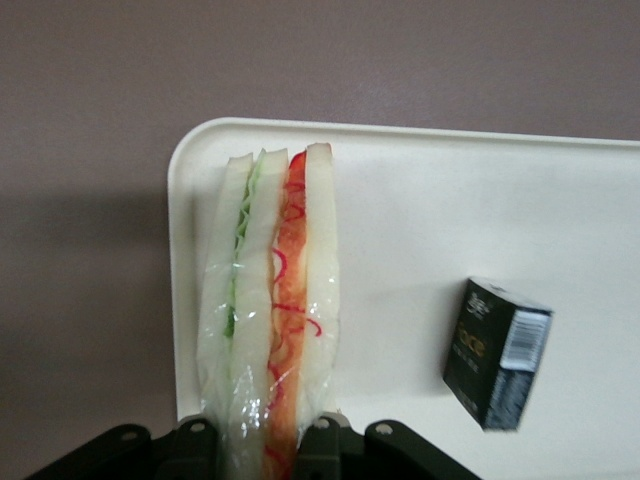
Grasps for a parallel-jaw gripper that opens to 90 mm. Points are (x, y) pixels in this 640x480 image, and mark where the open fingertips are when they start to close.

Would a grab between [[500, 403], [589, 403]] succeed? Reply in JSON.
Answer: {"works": false, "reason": "finger_hits_object"}

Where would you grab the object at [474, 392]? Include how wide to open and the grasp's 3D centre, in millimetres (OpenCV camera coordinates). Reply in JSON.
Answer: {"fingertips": [[461, 412], [514, 281]], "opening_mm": 89, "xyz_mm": [101, 63, 237]}

